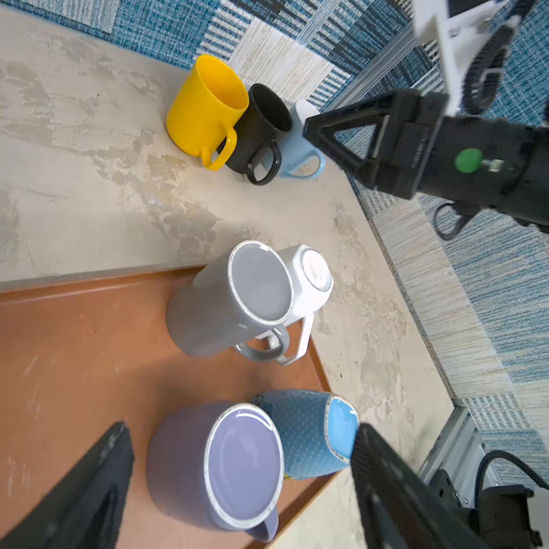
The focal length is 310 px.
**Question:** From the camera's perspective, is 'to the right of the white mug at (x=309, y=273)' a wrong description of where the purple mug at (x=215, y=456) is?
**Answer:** Yes.

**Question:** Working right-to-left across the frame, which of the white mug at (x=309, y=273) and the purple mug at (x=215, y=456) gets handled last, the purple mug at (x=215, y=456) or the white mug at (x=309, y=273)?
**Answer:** The purple mug.

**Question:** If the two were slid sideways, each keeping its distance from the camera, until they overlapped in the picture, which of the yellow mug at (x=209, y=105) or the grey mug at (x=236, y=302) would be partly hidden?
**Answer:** The yellow mug.

